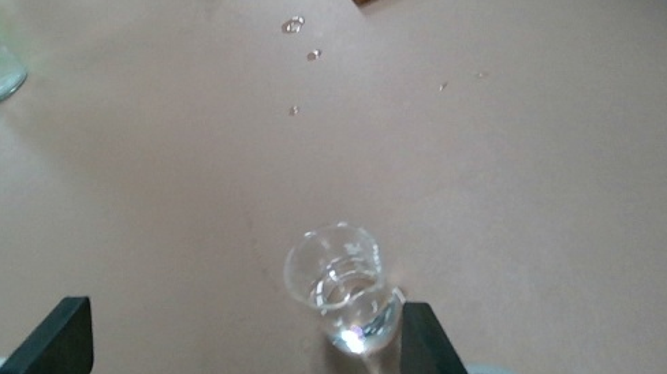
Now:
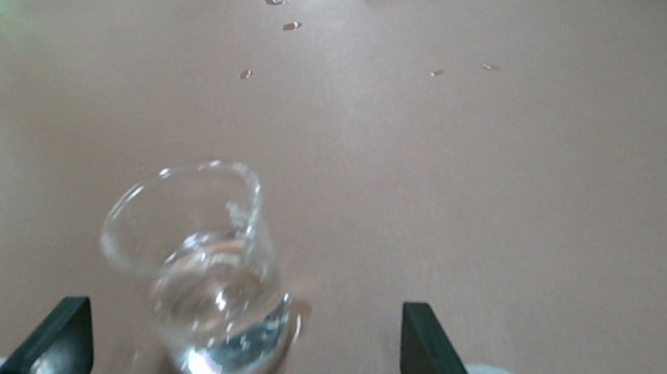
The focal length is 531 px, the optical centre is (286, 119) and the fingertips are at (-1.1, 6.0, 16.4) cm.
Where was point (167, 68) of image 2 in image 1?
[226, 114]
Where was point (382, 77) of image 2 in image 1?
[401, 97]
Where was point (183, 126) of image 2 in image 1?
[264, 168]
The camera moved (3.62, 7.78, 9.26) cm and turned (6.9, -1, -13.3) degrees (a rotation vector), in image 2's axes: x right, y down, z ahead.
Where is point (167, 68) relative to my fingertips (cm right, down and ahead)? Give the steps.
Match in image 1: (226, 114)
Lens distortion: small
With the camera's turn undone = (226, 114) rotated by (-6.9, 1, 13.3) degrees = (230, 165)
Parallax in y = 165 - 68 = 97 px
Pixels from centre = 165 - 119 = 46 px
Depth = (focal length × move down - pixels from centre × move ahead) / parallax = (531 × 7.78 - 46 × 9.26) / 97 = (4131.18 - 425.96) / 97 = 3705.22 / 97 = 38.2 cm
Right of the camera = (x - centre x) × depth / focal length = (167 - 286) × 38.2 / 531 = -8.6 cm
Down from the camera = (y - centre y) × depth / focal length = (68 - 119) × 38.2 / 531 = -3.7 cm
From the fingertips = (right, down, depth) - fingertips = (-8.6, -3.7, 38.2) - (-1.1, 6.0, 16.4) = (-7.5, -9.7, 21.8) cm
Between the fingers? no
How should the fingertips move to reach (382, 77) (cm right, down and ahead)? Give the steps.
Match in image 1: (401, 97)
Lens distortion: small
With the camera's turn undone = (401, 97) rotated by (-6.9, 1, 13.3) degrees = (406, 189)
Parallax in y = 189 - 77 = 112 px
Pixels from centre = 189 - 119 = 70 px
Depth = (focal length × move down - pixels from centre × move ahead) / parallax = (531 × 7.78 - 70 × 9.26) / 112 = (4131.18 - 648.2) / 112 = 3482.98 / 112 = 31.1 cm
Right of the camera = (x - centre x) × depth / focal length = (382 - 286) × 31.1 / 531 = 5.6 cm
Down from the camera = (y - centre y) × depth / focal length = (77 - 119) × 31.1 / 531 = -2.5 cm
From the fingertips = (right, down, depth) - fingertips = (5.6, -2.5, 31.1) - (-1.1, 6.0, 16.4) = (6.7, -8.5, 14.7) cm
Between the fingers? no
